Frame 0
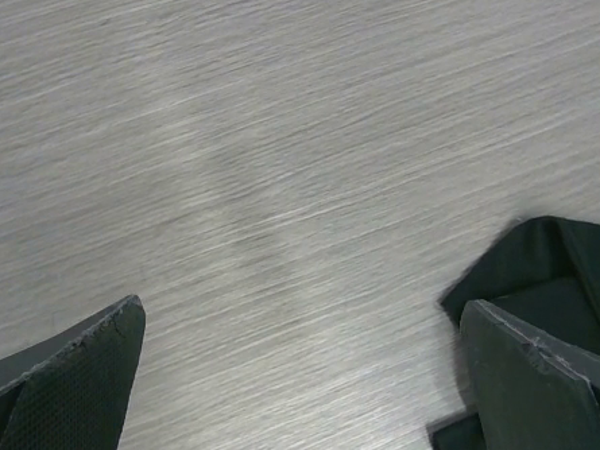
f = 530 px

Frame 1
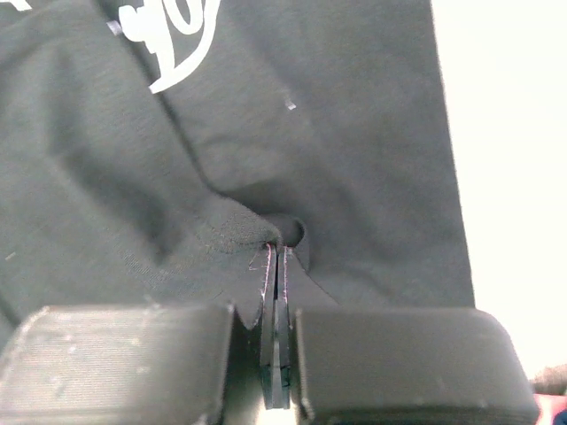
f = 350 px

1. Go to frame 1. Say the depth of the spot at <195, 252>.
18 centimetres.
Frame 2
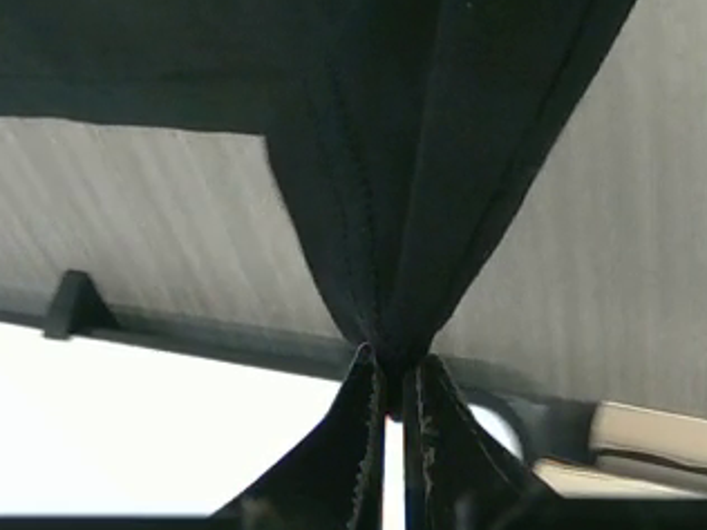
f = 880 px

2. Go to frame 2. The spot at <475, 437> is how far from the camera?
10 centimetres.
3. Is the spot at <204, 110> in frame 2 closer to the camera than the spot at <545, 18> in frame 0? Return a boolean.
True
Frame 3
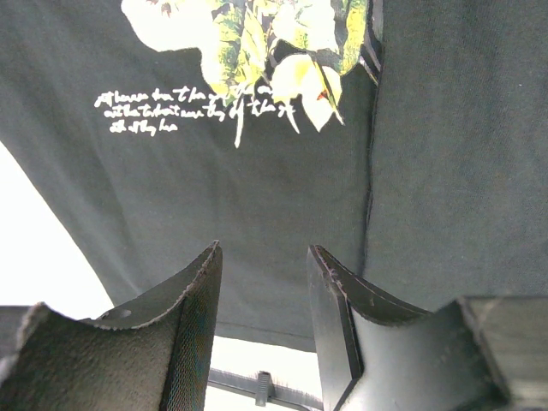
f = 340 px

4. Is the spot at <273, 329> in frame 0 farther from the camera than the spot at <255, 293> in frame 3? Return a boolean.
True
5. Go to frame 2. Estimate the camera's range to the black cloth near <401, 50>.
22 centimetres.
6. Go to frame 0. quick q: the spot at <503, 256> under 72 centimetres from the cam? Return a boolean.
True
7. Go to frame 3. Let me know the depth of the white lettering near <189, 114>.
18 centimetres.
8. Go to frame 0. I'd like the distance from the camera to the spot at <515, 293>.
35 centimetres.
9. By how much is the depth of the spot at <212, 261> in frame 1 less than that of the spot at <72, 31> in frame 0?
18 centimetres.
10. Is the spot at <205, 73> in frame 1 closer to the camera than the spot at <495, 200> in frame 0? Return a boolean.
True
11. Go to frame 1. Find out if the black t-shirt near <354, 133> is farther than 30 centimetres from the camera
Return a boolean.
False
